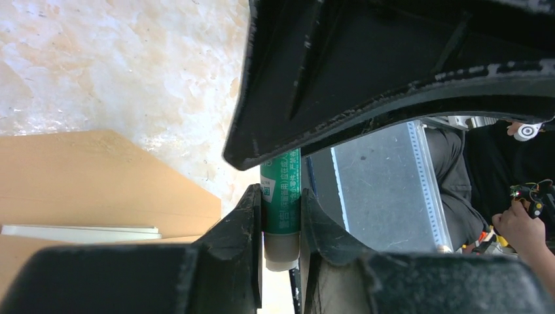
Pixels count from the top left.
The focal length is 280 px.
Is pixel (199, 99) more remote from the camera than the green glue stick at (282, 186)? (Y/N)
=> Y.
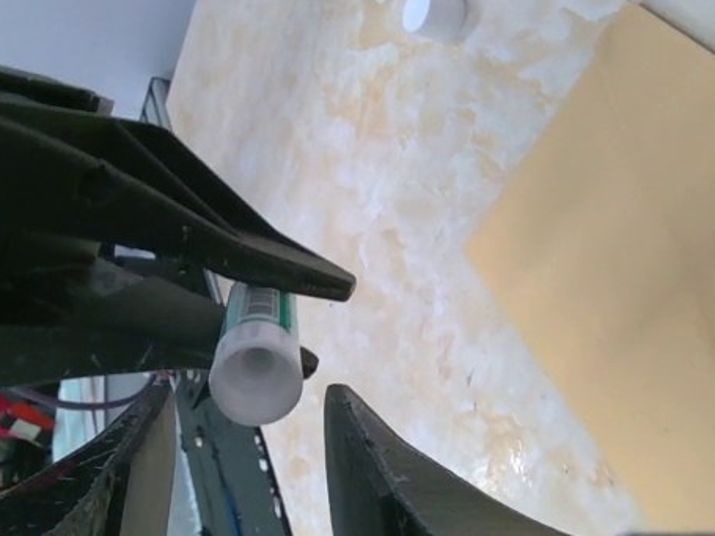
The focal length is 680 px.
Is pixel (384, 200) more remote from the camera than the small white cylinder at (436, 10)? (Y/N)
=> Y.
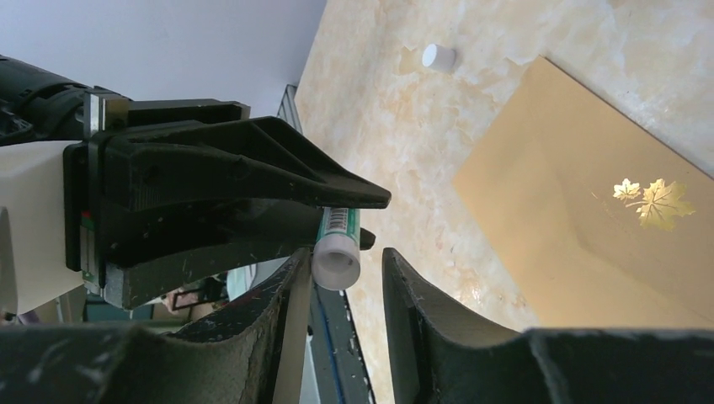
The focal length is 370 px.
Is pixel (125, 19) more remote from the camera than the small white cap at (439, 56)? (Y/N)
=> Y.
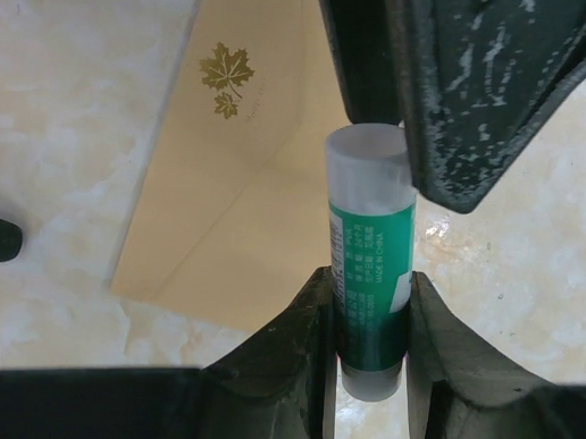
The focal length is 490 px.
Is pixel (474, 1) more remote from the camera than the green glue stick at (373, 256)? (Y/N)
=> N.
